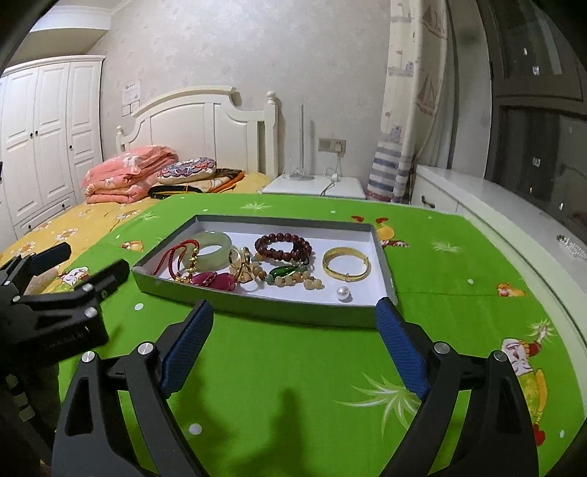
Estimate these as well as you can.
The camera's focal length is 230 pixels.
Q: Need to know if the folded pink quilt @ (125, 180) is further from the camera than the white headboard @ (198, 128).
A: Nope.
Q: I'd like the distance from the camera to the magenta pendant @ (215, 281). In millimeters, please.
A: 223 millimeters.
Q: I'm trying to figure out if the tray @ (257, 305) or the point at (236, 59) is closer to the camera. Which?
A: The tray @ (257, 305).
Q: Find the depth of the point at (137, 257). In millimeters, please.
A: 296 millimeters.
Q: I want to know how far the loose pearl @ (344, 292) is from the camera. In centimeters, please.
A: 22.6 centimeters.
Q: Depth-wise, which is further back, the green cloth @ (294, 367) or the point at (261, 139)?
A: The point at (261, 139).
